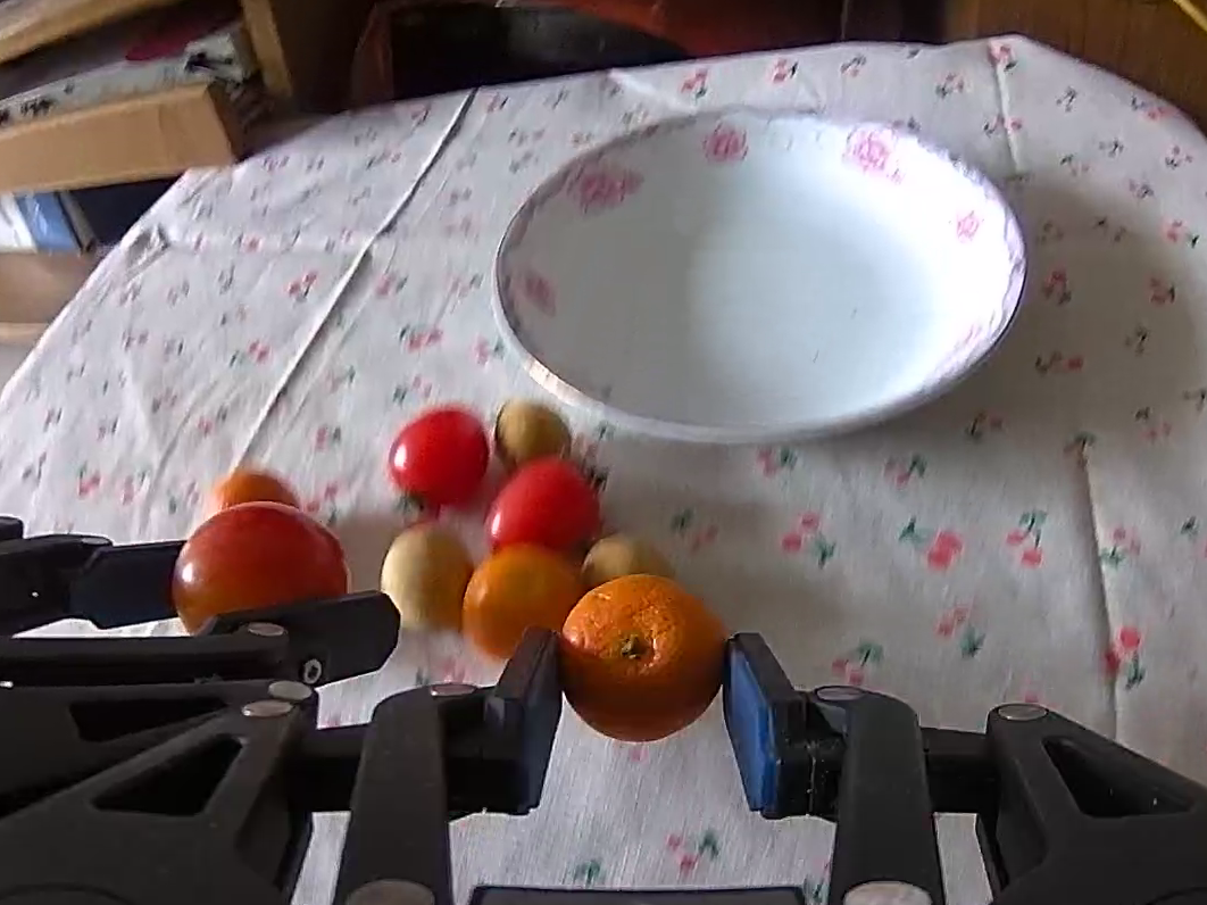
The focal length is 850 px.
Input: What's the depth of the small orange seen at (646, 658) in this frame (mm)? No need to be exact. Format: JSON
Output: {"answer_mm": 135}
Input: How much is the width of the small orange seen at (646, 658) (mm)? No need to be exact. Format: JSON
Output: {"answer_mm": 28}
